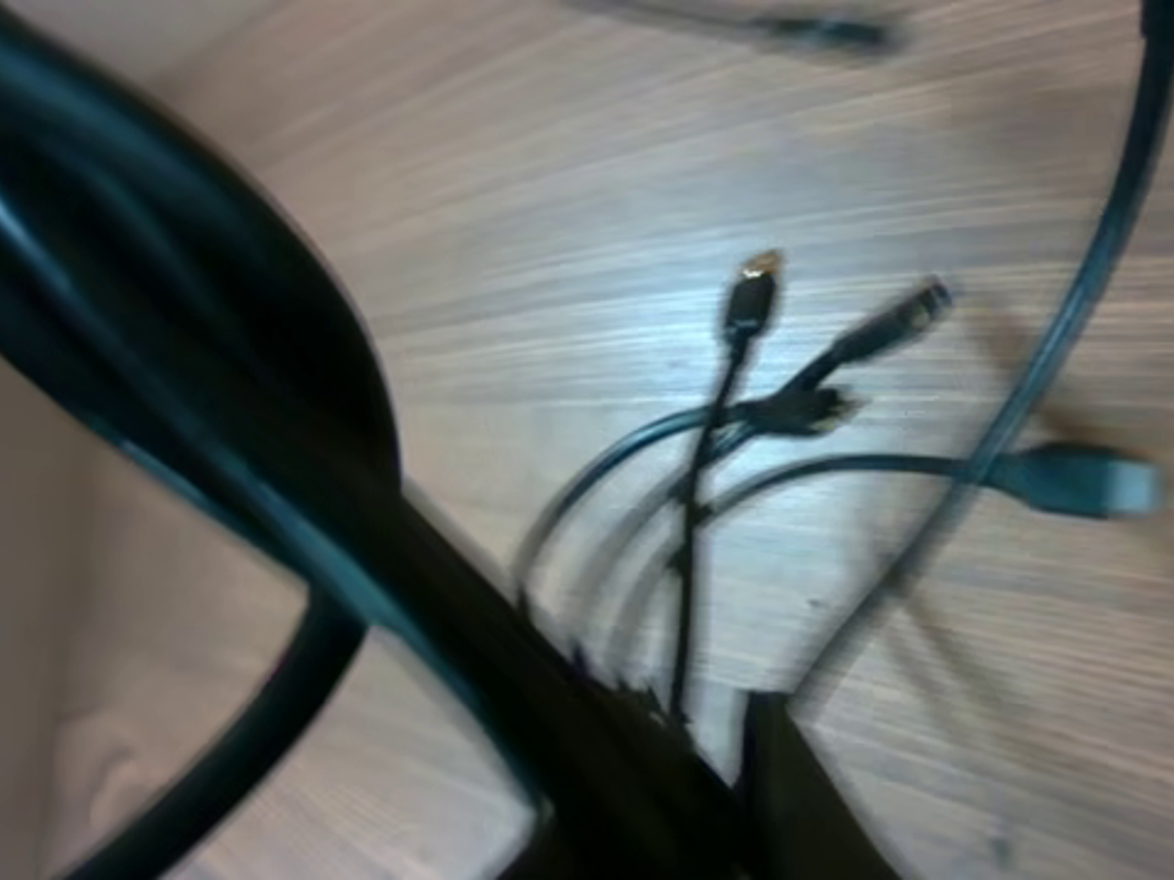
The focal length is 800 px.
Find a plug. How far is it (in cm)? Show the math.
Pixel: (1084, 480)
Edges: (1076, 443), (1076, 514)
Apparent size = 514 - 443 = 71 px
Actual size ≈ 2.1 cm
Depth = focal length * actual size / apparent size = 800 * 2.1 / 71 = 23.7 cm
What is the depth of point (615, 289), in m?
0.351
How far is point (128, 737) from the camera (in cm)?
63.1
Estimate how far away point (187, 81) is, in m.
0.673
